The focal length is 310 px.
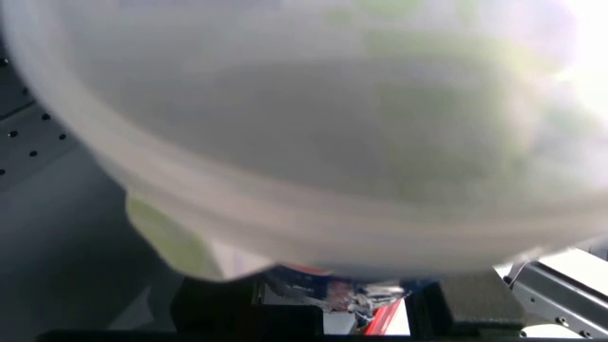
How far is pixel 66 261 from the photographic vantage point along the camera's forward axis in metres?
0.21

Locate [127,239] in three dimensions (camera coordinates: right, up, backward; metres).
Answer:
(-0.132, -0.047, -0.231)

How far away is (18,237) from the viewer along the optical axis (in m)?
0.22

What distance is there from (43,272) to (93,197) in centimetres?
6.2

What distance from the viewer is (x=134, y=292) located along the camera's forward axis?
21.4 cm

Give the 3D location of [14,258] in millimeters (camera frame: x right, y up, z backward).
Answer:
(-198, -56, -210)

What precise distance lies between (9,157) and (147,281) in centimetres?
15.0

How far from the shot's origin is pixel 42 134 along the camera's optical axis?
9.92 inches

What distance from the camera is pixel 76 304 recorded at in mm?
200

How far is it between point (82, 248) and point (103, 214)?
0.094 ft

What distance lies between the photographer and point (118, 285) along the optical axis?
212 millimetres

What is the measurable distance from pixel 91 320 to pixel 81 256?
47 mm

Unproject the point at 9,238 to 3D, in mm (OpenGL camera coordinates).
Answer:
(-208, -44, -217)

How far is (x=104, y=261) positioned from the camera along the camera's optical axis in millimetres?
218

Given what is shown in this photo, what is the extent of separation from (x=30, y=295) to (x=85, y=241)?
1.69 inches

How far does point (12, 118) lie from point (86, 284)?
5.44 inches

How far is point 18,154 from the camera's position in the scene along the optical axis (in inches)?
9.59

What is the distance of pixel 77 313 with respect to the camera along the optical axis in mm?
197
